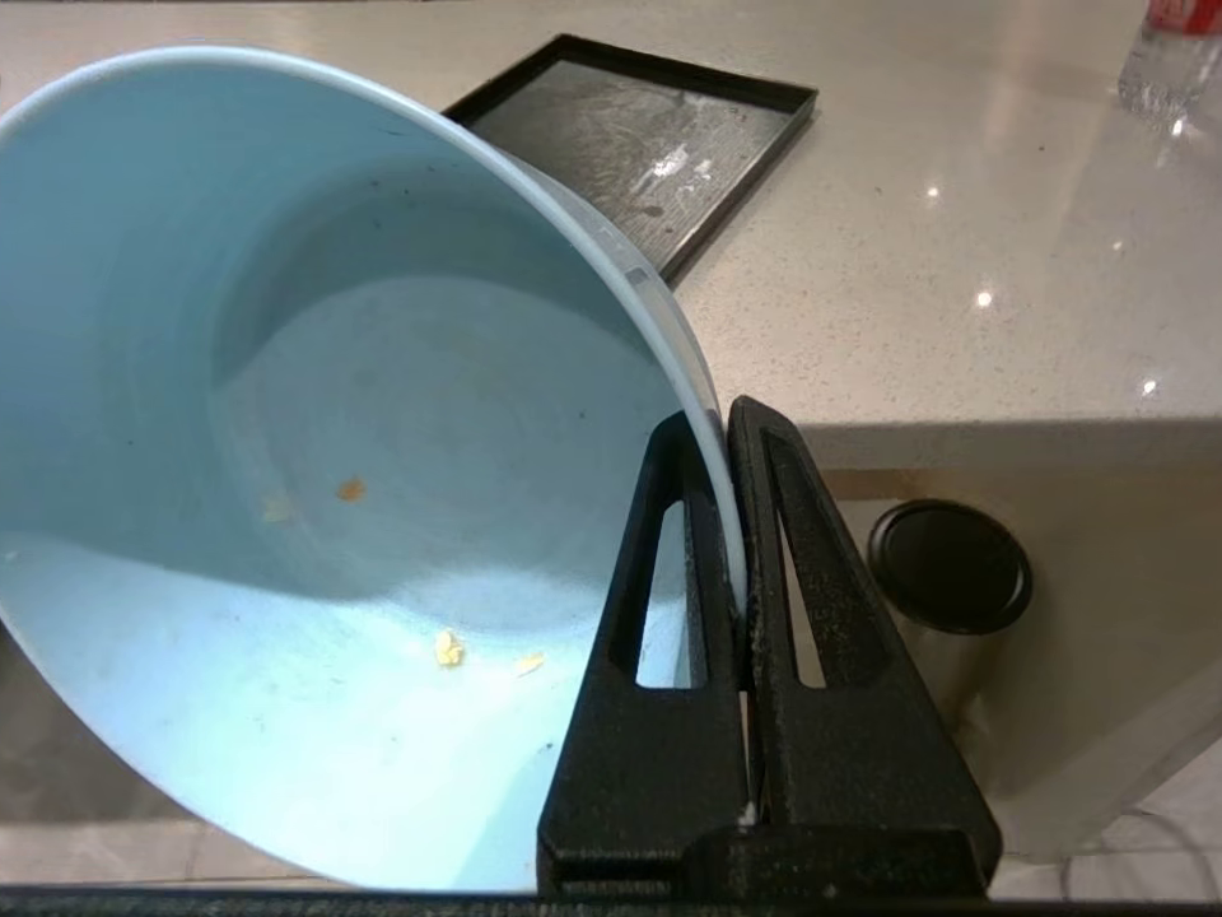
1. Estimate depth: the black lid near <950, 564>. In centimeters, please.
about 102.4 centimeters
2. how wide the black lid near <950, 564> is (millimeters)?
about 200 millimeters
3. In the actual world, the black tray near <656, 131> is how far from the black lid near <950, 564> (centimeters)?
about 65.9 centimeters
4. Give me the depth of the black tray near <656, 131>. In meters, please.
about 0.631 meters
